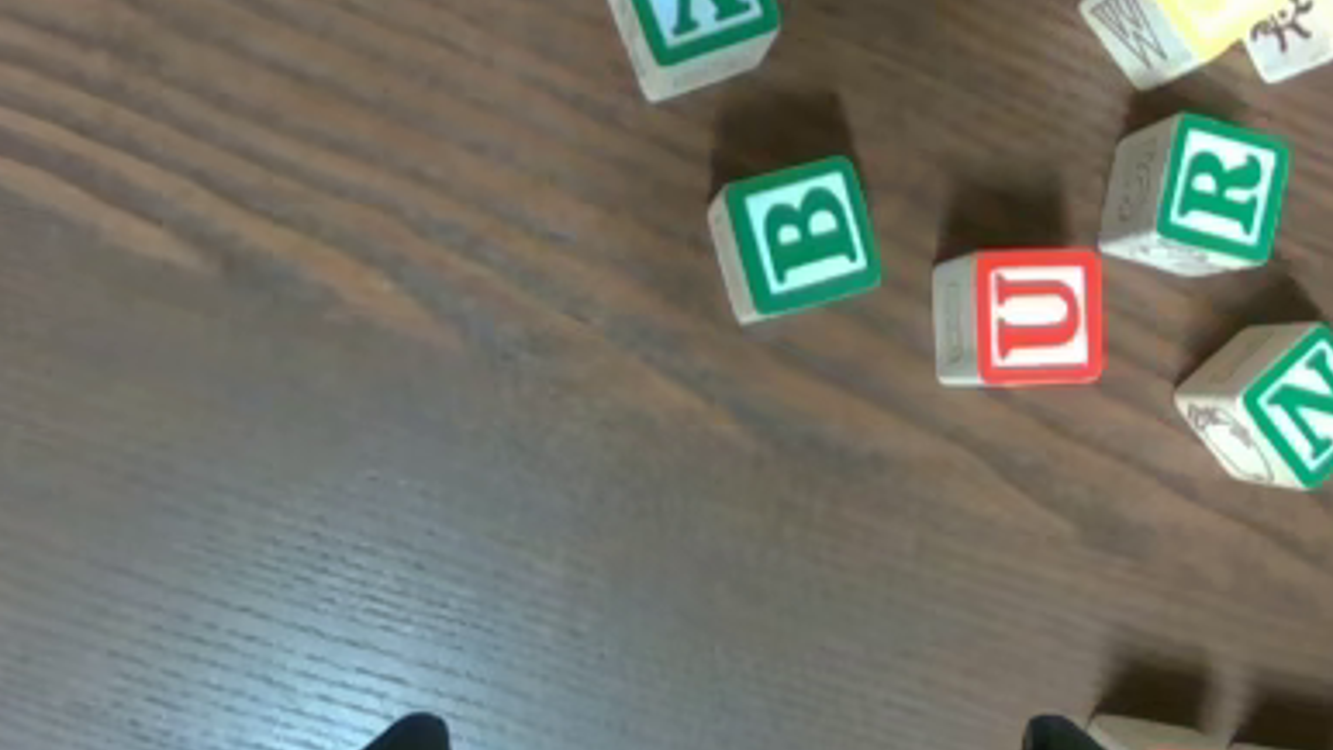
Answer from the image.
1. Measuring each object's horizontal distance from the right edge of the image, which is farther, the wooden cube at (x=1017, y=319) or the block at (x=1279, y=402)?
the wooden cube
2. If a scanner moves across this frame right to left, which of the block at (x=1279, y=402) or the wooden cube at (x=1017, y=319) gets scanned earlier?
the block
